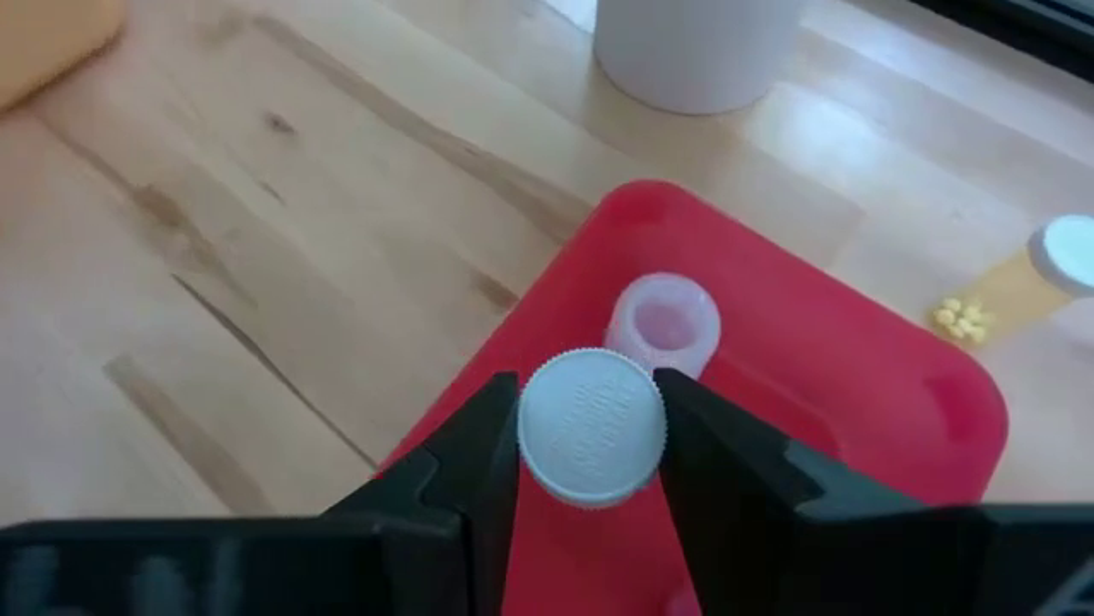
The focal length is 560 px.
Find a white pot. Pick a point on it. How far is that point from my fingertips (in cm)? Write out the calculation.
Where the fingertips would meet: pixel (599, 399), depth ≈ 10.9 cm
White pot: pixel (693, 53), depth ≈ 23.9 cm
Forward = object depth - fingertip depth = 23.9 - 10.9 = 13.0 cm
Right of the fingertips ≈ 5.3 cm
Down from the fingertips ≈ -12.6 cm
Distance = √(forward² + right² + down²) = √(13.0² + 5.3² + (-12.6)²) = 18.9 cm
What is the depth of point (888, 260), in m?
0.232
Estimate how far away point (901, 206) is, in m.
0.243
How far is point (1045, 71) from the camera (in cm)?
27.2
